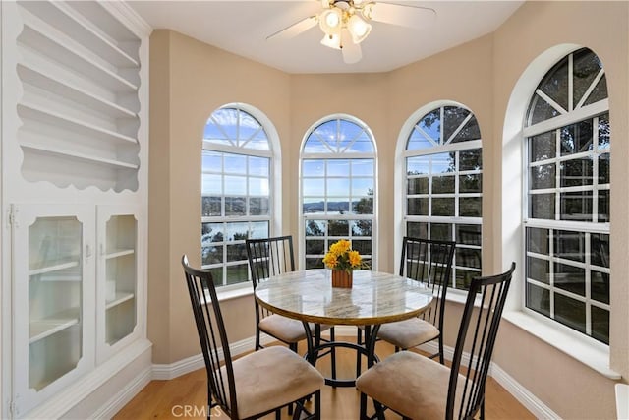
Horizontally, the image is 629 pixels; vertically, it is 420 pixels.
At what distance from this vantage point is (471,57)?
2615 mm

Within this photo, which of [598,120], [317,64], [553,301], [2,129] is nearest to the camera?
[2,129]

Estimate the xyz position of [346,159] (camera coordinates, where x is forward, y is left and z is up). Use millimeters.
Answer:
(3365, -340, 533)

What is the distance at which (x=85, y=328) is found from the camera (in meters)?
1.86

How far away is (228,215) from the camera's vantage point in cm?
298

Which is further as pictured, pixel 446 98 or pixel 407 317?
pixel 446 98

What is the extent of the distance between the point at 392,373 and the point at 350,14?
1873 millimetres

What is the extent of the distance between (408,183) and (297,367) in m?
2.23

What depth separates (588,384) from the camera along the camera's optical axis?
1633mm

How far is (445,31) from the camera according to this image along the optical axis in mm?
2455

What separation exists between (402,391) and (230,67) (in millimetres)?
2749

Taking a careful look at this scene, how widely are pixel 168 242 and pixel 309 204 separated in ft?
4.78

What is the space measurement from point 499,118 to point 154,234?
110 inches

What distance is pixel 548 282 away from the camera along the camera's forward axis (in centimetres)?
217

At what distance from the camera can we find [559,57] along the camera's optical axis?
2037 millimetres

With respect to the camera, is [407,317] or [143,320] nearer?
[407,317]

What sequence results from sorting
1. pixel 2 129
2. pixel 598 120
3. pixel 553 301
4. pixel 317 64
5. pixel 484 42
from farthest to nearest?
pixel 317 64
pixel 484 42
pixel 553 301
pixel 598 120
pixel 2 129

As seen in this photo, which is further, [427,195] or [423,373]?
[427,195]

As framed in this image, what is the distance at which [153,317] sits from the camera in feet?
8.05

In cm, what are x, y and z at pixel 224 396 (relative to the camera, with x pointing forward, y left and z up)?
(140, 40, -83)

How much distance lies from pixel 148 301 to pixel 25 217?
1.17m

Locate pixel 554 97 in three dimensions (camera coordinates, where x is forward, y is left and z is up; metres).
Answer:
(2.11, -1.60, 0.75)

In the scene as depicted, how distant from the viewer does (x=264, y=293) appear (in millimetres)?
1851
